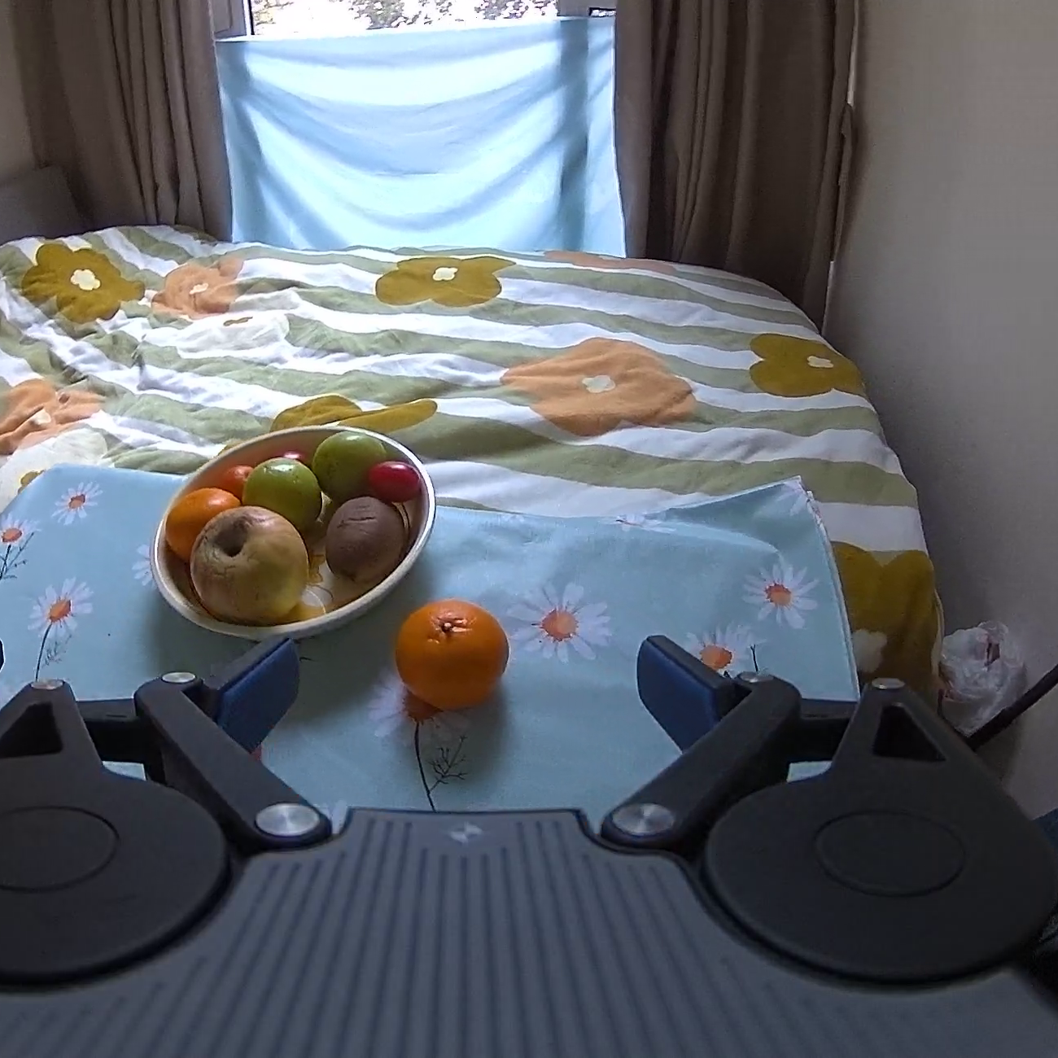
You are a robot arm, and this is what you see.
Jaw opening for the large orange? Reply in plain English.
Just about 6 centimeters.
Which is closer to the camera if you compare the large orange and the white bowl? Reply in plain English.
The large orange is nearer the lens.
